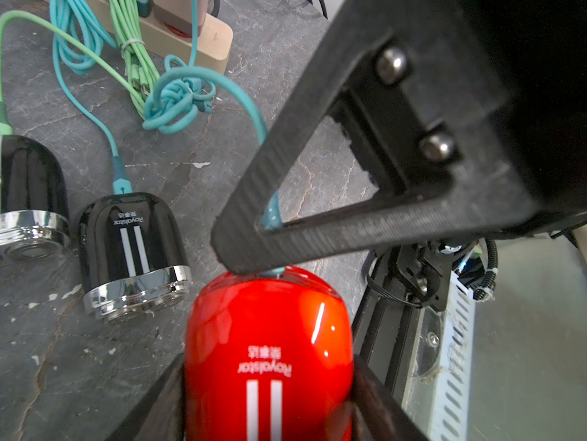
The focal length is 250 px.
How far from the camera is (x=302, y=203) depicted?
0.252m

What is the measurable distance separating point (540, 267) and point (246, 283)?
0.554 metres

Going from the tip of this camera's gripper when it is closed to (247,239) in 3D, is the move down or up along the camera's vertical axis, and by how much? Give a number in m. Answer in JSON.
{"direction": "up", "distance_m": 0.046}

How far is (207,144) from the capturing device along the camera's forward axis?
0.737 feet

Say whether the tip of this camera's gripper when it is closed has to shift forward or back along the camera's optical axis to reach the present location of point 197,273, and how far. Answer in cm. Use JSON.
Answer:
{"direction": "forward", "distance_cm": 8.0}

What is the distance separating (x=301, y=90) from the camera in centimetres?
6.3

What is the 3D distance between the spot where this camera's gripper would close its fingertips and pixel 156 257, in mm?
86

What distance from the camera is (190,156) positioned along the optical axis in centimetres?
21.1

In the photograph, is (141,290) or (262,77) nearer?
(141,290)

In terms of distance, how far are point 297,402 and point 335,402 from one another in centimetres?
1.3

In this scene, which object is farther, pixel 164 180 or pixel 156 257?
pixel 164 180

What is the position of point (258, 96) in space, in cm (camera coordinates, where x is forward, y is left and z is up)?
(28.7, 4.2, 13.5)

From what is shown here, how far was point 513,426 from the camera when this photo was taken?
0.868 feet

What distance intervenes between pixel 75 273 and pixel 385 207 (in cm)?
17.6

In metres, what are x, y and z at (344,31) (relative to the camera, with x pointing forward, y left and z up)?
(0.058, -0.011, 0.041)

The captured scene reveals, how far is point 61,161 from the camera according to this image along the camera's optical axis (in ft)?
0.518

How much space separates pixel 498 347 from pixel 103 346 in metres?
0.389

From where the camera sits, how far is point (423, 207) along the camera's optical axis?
6.6cm

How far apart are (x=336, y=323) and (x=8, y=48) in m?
0.295

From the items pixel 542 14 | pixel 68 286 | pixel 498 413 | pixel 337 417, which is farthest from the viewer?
pixel 498 413

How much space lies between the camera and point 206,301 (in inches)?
2.94

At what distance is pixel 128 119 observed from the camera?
195 millimetres

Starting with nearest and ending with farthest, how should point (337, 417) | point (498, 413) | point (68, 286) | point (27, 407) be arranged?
point (337, 417) < point (27, 407) < point (68, 286) < point (498, 413)

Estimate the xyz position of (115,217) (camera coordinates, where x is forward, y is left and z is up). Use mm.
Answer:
(133, 104, 2)

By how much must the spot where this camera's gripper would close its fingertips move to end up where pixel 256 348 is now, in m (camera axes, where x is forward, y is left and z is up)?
(-0.027, 0.001, 0.018)

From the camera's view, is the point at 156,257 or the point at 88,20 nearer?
the point at 156,257

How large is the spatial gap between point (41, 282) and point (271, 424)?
0.155 metres
